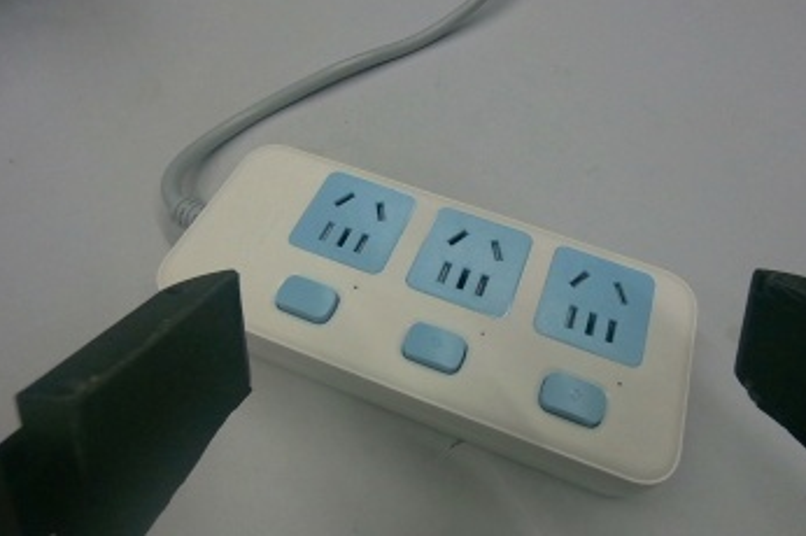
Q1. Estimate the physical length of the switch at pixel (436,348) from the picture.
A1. 1.8 centimeters.

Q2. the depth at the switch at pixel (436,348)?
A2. 14.8 centimeters.

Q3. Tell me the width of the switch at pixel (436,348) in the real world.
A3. 1.2 centimeters.

